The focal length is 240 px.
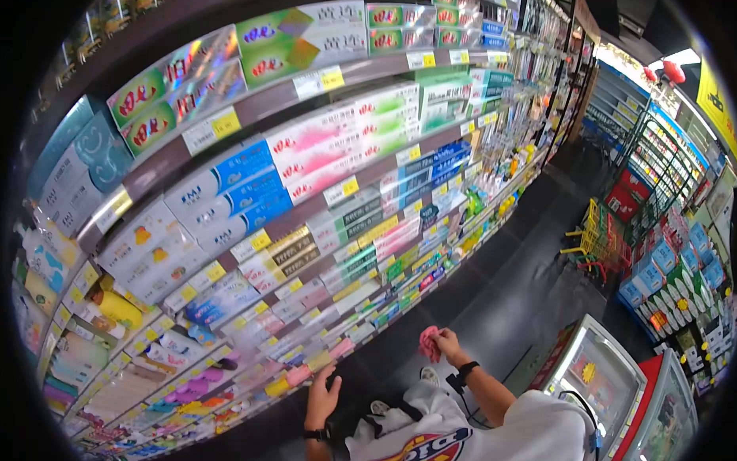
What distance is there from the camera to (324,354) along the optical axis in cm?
126.4

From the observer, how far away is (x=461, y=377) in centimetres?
56.0

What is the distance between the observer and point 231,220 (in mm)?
398

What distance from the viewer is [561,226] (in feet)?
6.547

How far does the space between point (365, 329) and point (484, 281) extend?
1174 millimetres

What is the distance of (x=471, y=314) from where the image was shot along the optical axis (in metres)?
1.798

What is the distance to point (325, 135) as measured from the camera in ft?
1.390

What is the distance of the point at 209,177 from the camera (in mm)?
323

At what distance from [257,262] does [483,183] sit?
4.600 feet

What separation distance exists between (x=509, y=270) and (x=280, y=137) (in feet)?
7.404

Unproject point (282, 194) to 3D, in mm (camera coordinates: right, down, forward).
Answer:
(-164, -69, 439)

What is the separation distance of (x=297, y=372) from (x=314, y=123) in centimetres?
134.3

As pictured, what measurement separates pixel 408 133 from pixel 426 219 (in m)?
0.499

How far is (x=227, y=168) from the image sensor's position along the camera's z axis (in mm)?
338

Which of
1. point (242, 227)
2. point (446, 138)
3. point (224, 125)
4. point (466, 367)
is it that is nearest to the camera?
point (224, 125)

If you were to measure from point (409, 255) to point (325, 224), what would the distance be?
2.061 ft

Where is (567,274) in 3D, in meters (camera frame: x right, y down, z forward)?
(1.908, 0.404, 1.720)

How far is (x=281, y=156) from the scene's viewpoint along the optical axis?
1.305ft

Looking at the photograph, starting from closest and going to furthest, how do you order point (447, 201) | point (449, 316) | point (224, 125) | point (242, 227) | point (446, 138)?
point (224, 125) < point (242, 227) < point (446, 138) < point (447, 201) < point (449, 316)

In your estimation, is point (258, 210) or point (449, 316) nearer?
point (258, 210)

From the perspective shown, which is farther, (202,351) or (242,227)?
(202,351)

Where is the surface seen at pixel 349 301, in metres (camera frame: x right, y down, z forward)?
(-0.082, 0.307, 1.025)
